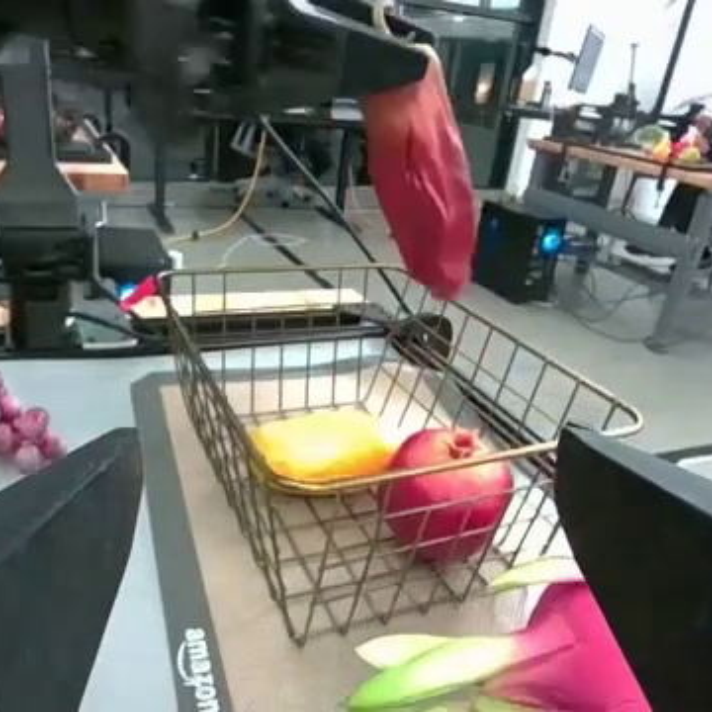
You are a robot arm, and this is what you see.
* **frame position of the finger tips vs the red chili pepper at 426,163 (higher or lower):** Lower.
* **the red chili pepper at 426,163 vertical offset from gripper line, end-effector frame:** Up: 3.4cm.
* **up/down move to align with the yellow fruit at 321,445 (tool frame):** Down: 14.5cm.
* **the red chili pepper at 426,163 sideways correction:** Right: 4.2cm.
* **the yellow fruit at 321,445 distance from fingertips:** 30.2cm.
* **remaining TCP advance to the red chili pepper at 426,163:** 18.8cm.
